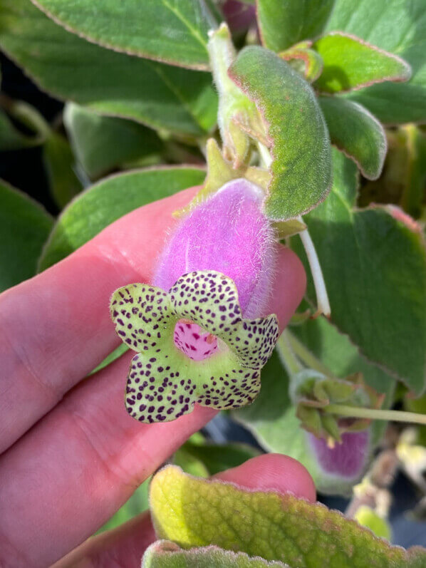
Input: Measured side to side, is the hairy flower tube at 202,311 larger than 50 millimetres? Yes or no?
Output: No
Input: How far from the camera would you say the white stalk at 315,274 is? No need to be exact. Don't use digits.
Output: One hundred fifty millimetres
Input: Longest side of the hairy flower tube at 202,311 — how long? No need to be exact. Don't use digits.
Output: Forty-one millimetres
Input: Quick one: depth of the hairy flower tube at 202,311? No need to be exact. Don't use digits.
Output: One hundred twenty-six millimetres
